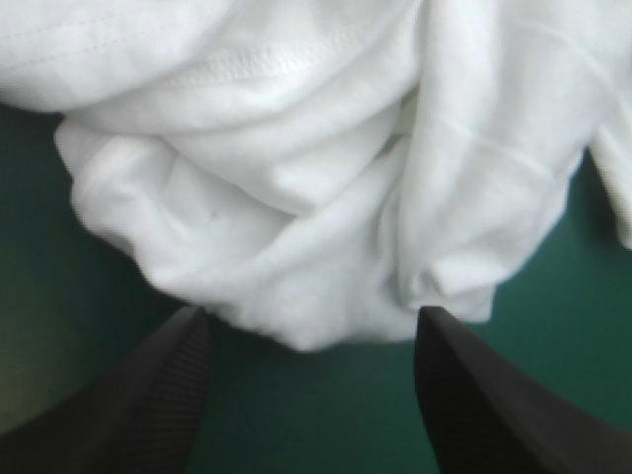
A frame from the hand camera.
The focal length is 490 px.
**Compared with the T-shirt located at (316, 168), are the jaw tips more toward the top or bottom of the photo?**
Bottom.

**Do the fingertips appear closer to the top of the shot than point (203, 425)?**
Yep.

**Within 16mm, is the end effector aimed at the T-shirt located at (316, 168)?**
Nope.

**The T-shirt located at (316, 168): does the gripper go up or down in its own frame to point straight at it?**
Up.

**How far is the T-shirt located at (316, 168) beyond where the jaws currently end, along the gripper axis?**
39mm.

